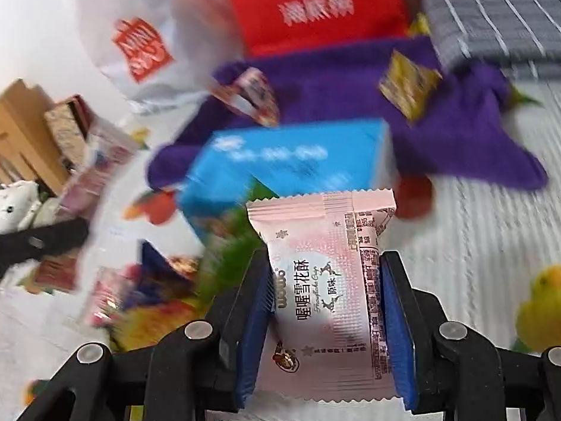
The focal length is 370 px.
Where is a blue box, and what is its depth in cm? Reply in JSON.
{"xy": [343, 156], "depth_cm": 24.8}
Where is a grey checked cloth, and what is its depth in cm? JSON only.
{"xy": [554, 11], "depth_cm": 37.2}
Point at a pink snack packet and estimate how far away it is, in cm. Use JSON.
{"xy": [326, 349], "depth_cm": 10.2}
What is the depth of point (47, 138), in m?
0.804
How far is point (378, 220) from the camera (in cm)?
12.1
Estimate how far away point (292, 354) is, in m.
0.101
